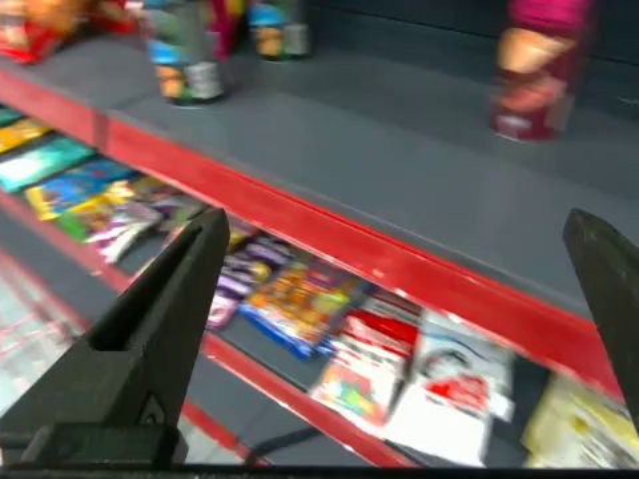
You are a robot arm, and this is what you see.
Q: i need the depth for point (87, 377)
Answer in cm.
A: 7.6
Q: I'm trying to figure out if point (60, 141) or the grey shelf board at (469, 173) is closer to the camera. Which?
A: grey shelf board at (469, 173)
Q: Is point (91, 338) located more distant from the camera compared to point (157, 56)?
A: no
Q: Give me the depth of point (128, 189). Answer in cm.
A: 106.1
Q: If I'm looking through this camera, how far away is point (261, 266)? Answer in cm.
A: 84.6
